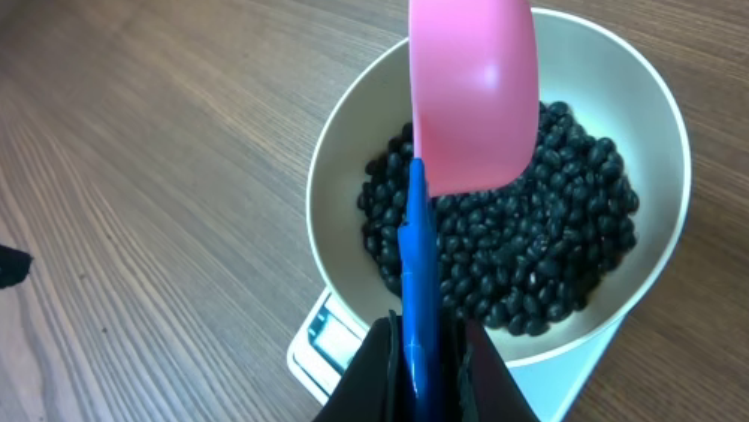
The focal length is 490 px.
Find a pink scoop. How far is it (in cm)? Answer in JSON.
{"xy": [474, 71], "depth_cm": 12.2}
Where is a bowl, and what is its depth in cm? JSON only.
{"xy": [597, 75], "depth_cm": 23.4}
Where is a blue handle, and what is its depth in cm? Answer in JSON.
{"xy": [422, 337], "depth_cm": 7.7}
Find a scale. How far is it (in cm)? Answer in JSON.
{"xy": [328, 338], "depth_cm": 29.1}
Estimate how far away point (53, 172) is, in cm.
48.2
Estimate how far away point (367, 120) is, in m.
0.263
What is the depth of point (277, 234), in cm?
35.6
